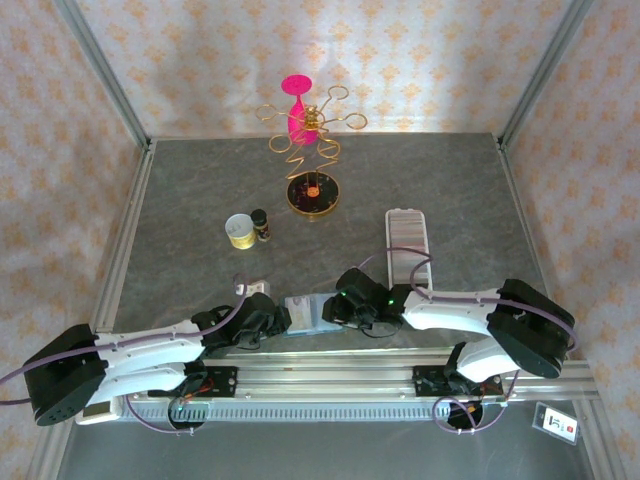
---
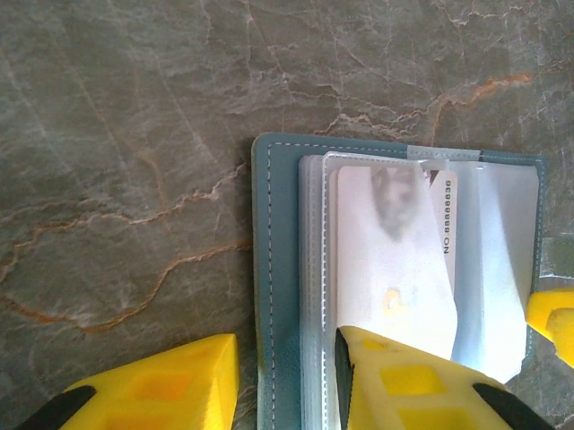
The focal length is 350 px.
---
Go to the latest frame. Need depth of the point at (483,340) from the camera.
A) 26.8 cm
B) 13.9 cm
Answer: B
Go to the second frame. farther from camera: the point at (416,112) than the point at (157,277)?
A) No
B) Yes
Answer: B
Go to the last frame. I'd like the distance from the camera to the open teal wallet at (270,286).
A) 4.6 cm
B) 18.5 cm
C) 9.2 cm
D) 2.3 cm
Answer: C
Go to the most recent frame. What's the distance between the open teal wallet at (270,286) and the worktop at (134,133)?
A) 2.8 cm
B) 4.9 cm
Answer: B
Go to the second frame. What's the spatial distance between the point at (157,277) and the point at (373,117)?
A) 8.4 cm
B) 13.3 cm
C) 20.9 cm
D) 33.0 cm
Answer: A
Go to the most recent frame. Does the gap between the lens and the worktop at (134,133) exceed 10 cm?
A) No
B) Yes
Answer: A
